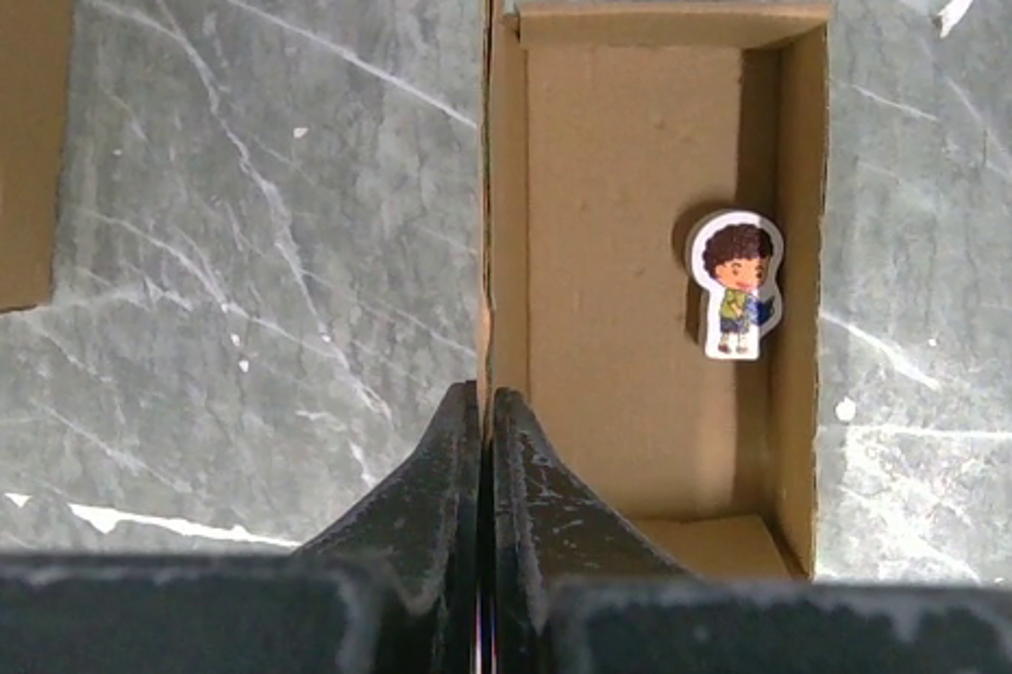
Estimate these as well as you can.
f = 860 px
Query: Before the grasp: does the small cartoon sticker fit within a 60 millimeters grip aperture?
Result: yes
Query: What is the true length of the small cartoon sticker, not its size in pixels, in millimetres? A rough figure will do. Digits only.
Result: 50
